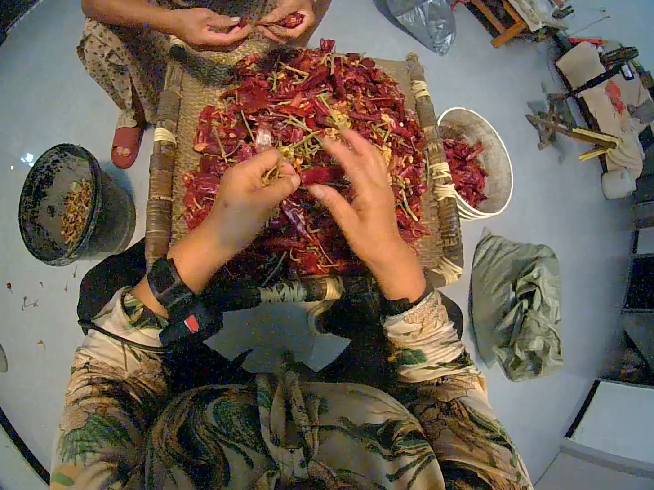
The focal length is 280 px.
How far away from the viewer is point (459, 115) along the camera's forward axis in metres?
0.65

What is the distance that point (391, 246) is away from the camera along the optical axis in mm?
307

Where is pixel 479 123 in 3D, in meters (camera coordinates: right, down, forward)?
(0.425, -0.341, 0.636)

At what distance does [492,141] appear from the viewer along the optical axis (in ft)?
2.14

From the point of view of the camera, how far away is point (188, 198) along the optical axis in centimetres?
40.2

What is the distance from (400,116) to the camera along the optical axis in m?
0.49

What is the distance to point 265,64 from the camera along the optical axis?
0.49 m

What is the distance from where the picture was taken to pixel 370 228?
0.971 feet

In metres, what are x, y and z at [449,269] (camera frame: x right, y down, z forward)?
(0.236, 0.049, 0.495)

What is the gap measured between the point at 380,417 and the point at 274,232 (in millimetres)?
311

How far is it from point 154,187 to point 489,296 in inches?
39.76

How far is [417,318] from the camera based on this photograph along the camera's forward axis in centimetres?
31.8

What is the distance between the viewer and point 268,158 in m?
0.27

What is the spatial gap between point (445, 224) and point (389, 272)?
10.84 inches

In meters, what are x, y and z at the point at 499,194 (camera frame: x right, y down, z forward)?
(0.499, -0.143, 0.681)
